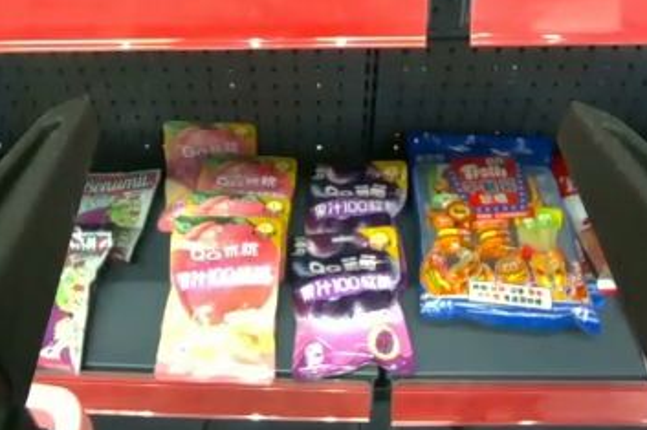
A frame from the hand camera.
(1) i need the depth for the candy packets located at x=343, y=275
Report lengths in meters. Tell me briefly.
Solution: The candy packets located at x=343, y=275 lies at roughly 0.596 meters from the camera.
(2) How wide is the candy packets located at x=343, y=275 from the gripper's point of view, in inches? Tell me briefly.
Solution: The width across the candy packets located at x=343, y=275 works out to 3.9 inches.
